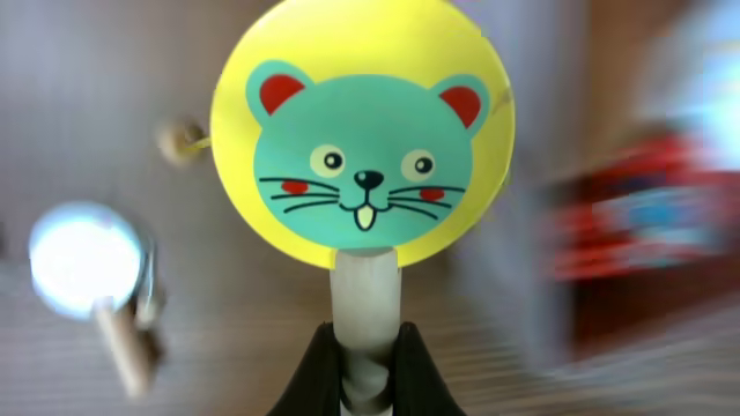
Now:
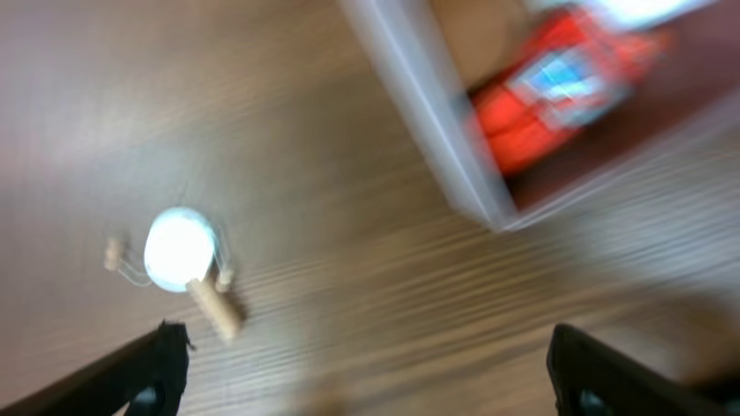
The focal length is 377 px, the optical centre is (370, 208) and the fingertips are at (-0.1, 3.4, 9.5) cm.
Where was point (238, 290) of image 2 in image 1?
[159, 330]
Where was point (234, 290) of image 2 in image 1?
[154, 329]
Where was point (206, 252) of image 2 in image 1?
[129, 276]
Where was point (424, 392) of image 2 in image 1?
out of view
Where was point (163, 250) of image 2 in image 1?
[60, 258]
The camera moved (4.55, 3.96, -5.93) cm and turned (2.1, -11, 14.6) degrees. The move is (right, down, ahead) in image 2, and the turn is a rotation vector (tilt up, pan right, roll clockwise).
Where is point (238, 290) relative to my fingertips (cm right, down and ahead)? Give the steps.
Same point in image 1: (159, 330)
Lens distortion: small
With the camera's turn undone = (159, 330) rotated by (-2.1, 11, -14.6) degrees = (279, 373)
Shift in y = 373 - 290 = 83 px
Pixels from centre = 373 - 208 = 165 px
Depth = (focal length · move down - pixels from centre · move ahead) / shift = (377 · 3.96 - 165 · (-5.93)) / 83 = (1492.92 - (-978.45)) / 83 = 2471.37 / 83 = 29.8 cm
Right of the camera = (x - centre x) · depth / focal length = (238 - 370) · 29.8 / 377 = -10.4 cm
Down from the camera = (y - centre y) · depth / focal length = (290 - 208) · 29.8 / 377 = 6.5 cm
Offset = (right, down, depth) - fingertips = (-10.4, 6.5, 29.8) - (-0.1, 3.4, 9.5) = (-10.3, 3.1, 20.3) cm
Is that point where the fingertips would close? no
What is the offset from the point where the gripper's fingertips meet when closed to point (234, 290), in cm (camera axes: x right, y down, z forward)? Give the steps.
Same point in image 1: (154, 329)
Lens distortion: small
With the camera's turn undone = (154, 329) rotated by (-2.1, 11, -14.6) degrees = (274, 373)
Shift in y = 373 - 290 = 83 px
Pixels from centre = 373 - 208 = 165 px
Depth = (focal length · move down - pixels from centre · move ahead) / shift = (377 · 3.96 - 165 · (-5.93)) / 83 = (1492.92 - (-978.45)) / 83 = 2471.37 / 83 = 29.8 cm
Right of the camera = (x - centre x) · depth / focal length = (234 - 370) · 29.8 / 377 = -10.8 cm
Down from the camera = (y - centre y) · depth / focal length = (290 - 208) · 29.8 / 377 = 6.5 cm
Offset = (right, down, depth) - fingertips = (-10.8, 6.5, 29.8) - (-0.1, 3.4, 9.5) = (-10.7, 3.1, 20.3) cm
Is that point where the fingertips would close? no
